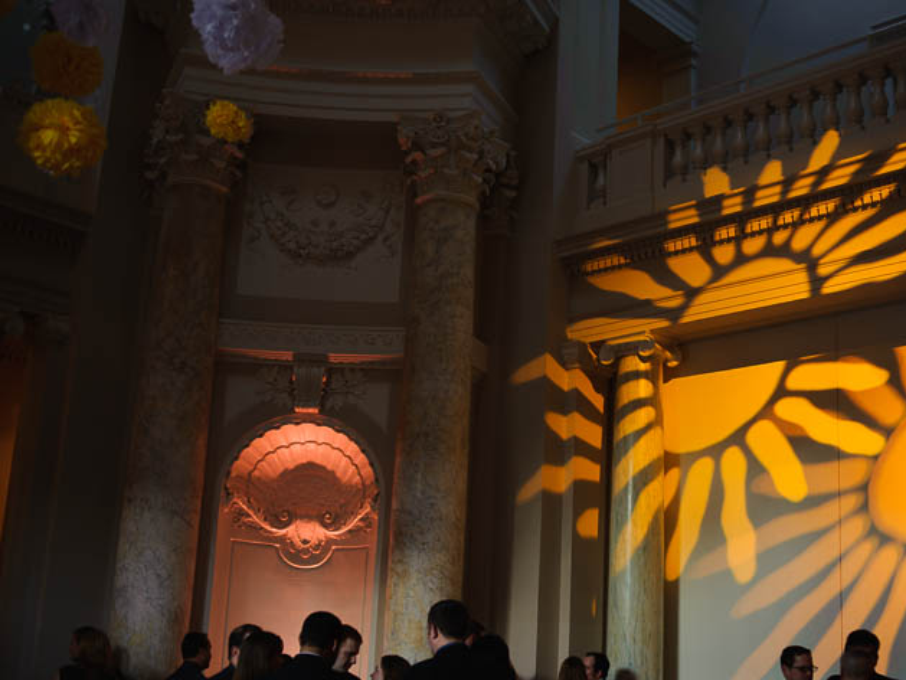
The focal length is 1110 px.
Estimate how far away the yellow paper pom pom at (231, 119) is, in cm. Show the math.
Edges: (204, 122), (253, 122)
Real size ~ 32.0 cm
Size in the image = 253 - 204 = 49 px
Distance from the camera = focal length * real size / size in the image = 1110 * 32.0 / 49 = 724.9 cm
